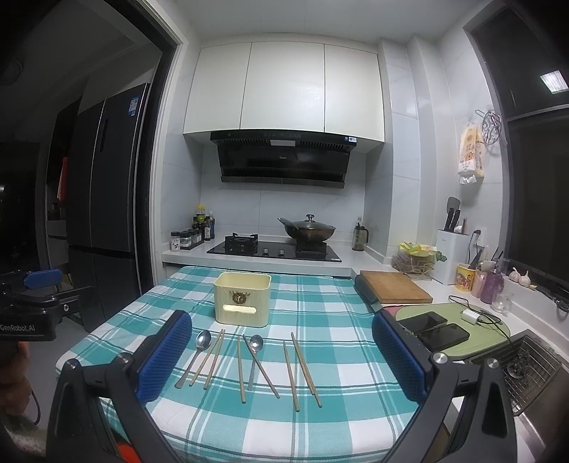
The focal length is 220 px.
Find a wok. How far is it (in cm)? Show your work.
Pixel: (309, 230)
Edge pixels: (285, 230), (333, 226)
Apparent size = √((333 − 285)² + (230 − 226)²) = 48 px
Real size ≈ 28.5 cm
Distance from the camera = focal length × real size ÷ apparent size = 220 × 28.5 ÷ 48 = 130.6 cm
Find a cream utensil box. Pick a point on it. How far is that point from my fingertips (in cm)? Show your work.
Where the fingertips would meet: at (282, 306), depth ≈ 12.9 cm
Cream utensil box: at (242, 296), depth ≈ 58.7 cm
Ahead = object depth − fingertip depth = 58.7 − 12.9 = 45.8 cm
Right of the fingertips ≈ -10.8 cm
Down from the fingertips ≈ 10.1 cm
Distance = √(ahead² + right² + down²) = √(45.8² + (-10.8)² + 10.1²) = 48.1 cm
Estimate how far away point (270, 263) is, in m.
1.071
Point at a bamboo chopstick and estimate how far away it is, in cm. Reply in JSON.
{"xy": [293, 386], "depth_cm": 38.3}
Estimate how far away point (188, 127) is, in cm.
114.6
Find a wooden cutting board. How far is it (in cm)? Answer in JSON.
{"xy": [392, 286], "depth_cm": 74.1}
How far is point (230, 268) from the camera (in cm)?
108.5
